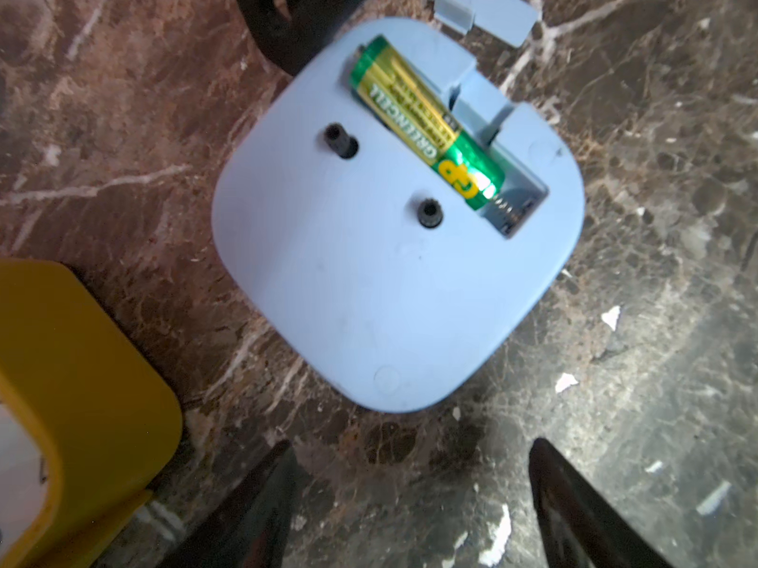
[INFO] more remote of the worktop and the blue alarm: The worktop
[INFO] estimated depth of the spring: 8.4 centimeters
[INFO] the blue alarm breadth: 8.6 centimeters
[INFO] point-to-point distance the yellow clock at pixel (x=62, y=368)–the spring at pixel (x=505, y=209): 13.9 centimeters
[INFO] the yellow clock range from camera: 9.8 centimeters
